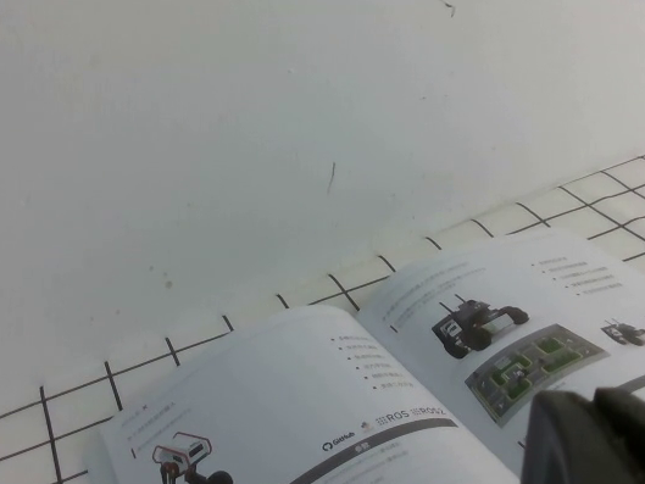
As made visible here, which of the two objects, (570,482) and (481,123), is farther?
(481,123)

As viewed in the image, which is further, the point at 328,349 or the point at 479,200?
the point at 479,200

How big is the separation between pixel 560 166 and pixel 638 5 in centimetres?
14.6

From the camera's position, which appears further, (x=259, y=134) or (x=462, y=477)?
(x=259, y=134)

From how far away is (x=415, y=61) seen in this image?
56.8cm

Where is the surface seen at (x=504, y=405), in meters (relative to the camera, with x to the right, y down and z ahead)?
(0.112, 0.101, 0.459)

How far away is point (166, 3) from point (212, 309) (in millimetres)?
249

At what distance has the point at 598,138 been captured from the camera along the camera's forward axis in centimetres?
69.0

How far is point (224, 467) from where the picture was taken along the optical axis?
1.438ft

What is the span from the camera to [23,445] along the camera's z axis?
514 mm

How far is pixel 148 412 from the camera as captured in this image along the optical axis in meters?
0.50

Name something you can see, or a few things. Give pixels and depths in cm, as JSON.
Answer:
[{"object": "page", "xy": [273, 444], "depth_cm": 43.9}]

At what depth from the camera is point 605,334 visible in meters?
0.48

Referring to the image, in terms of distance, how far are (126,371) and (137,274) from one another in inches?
3.09

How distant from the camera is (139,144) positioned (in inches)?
19.63

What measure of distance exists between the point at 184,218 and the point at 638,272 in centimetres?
33.6

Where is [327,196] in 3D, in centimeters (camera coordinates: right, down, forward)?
(0.4, -3.7, 59.7)

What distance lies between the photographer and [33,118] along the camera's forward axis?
0.46 meters
